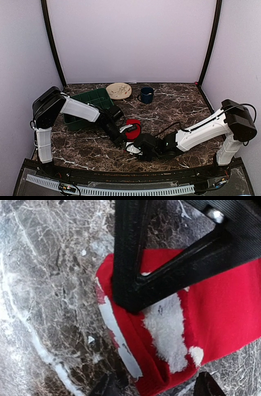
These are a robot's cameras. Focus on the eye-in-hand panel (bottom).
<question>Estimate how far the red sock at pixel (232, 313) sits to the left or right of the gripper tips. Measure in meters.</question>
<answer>Approximately 0.061 m to the right.</answer>
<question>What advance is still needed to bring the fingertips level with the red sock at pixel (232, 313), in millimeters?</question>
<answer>That'd be 70 mm.</answer>
